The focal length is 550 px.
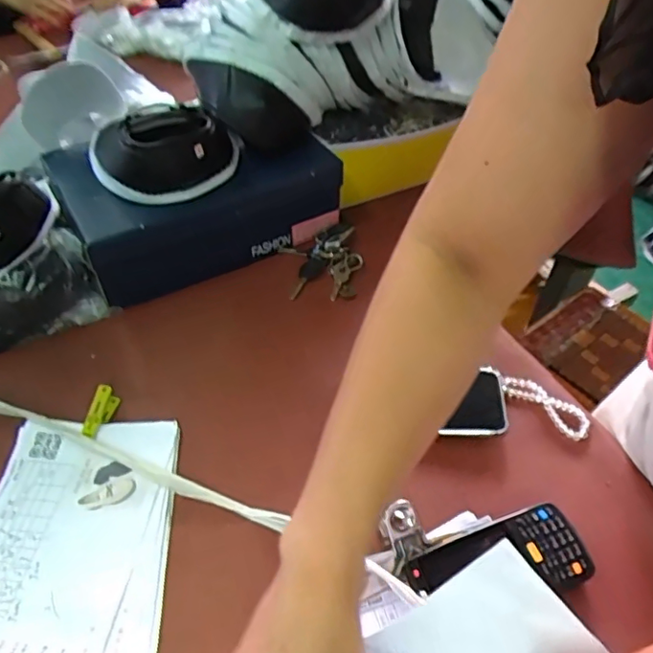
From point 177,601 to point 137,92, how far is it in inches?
27.08

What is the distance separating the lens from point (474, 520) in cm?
48.0

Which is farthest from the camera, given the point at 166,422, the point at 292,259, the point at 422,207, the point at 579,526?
the point at 292,259

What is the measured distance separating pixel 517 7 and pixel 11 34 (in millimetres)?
1402

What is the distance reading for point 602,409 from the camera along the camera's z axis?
23.05 inches

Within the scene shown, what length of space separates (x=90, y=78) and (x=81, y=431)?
485mm

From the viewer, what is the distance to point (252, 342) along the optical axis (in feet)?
2.133

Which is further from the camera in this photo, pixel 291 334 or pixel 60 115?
pixel 60 115

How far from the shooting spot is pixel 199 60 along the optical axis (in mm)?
728

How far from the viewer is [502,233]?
299mm

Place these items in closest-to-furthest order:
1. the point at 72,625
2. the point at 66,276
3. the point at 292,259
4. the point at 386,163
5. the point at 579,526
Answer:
the point at 72,625 < the point at 579,526 < the point at 66,276 < the point at 292,259 < the point at 386,163

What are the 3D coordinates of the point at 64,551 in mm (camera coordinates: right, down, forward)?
(-224, 192, 474)

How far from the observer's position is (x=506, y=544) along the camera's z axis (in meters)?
0.356

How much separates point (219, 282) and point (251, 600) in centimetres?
37.6

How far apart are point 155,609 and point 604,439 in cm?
43.3

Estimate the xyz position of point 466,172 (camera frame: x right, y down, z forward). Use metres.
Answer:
(0.076, -0.083, 0.299)

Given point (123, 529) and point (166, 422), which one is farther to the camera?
point (166, 422)

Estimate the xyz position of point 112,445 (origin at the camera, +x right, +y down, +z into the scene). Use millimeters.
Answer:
(-206, 114, 532)

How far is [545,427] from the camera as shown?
558 millimetres

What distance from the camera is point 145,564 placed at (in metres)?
0.469

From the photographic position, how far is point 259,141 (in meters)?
0.697

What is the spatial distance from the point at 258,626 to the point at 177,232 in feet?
1.415

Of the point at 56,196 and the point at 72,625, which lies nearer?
the point at 72,625
